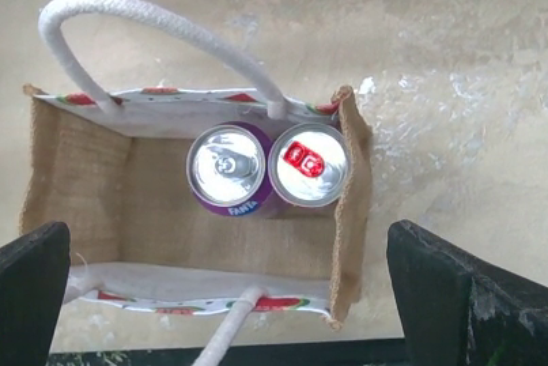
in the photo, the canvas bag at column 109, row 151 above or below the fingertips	above
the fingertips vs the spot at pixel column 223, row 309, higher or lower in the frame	higher
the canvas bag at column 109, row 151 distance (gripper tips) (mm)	312
